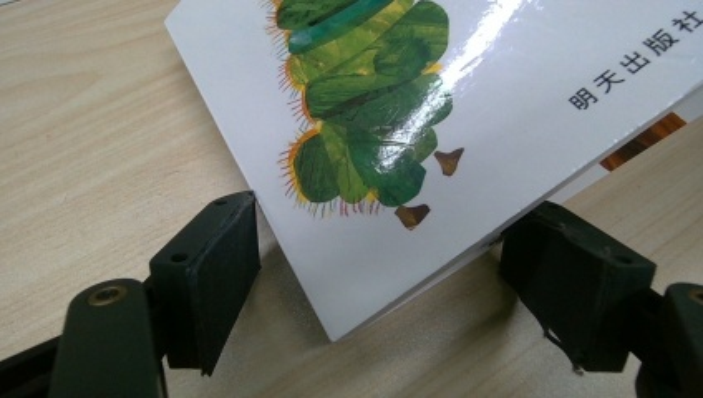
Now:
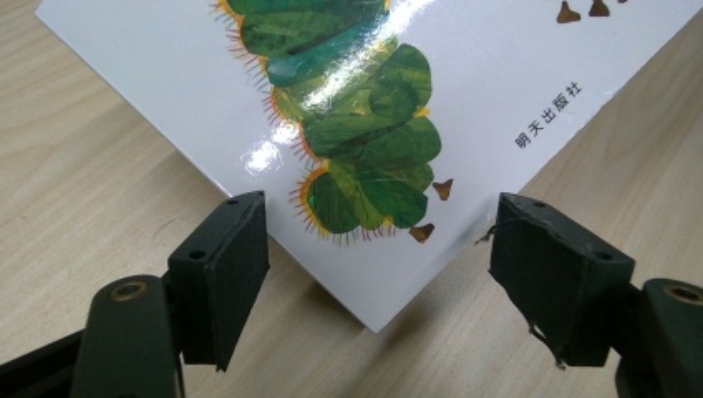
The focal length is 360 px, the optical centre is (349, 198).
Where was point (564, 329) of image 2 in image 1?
on the gripper
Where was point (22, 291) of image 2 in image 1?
[19, 205]
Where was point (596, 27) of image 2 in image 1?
out of view
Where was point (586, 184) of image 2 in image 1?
out of view
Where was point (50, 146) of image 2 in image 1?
[97, 75]
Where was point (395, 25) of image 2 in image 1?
out of view
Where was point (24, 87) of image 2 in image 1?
[98, 18]
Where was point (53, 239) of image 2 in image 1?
[64, 162]
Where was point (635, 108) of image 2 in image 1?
out of view
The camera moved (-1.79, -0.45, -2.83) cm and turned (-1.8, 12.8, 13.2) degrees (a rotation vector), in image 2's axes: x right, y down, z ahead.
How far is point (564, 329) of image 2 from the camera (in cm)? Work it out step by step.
Match in image 1: it moves with the camera, so can't triangulate
Depth by eye ≈ 7.0 cm
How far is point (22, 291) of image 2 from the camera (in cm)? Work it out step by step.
Match in image 1: (19, 205)
Lens distortion: small
Without the rotation = (19, 205) rotated by (1.8, -12.8, -13.2) degrees = (-155, 302)
Parallax in x = -155 - 22 = -177 px
Pixels from centre = -155 - 349 = -504 px
Depth = (focal length · move right - pixels from centre · move ahead) / parallax = (360 · (-1.79) - (-504) · (-2.83)) / (-177) = (-644.4 - 1426.32) / (-177) = -2070.72 / (-177) = 11.7 cm
